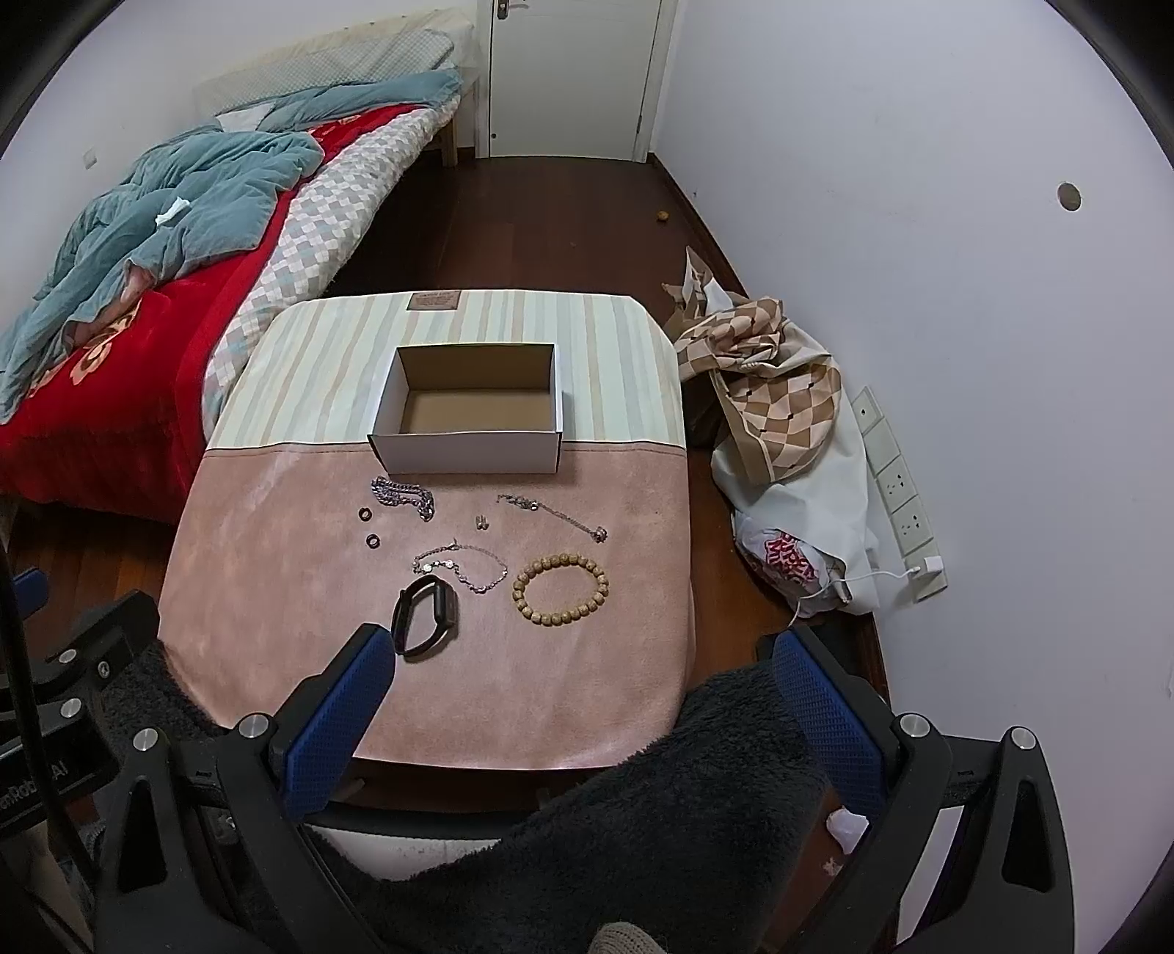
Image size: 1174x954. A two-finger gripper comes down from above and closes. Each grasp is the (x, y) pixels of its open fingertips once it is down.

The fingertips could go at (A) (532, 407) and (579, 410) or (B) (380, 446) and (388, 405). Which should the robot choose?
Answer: A

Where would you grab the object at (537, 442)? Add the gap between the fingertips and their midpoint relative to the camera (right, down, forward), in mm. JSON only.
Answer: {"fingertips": [[360, 429], [409, 420]], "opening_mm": 54, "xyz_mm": [-205, -76, 431]}

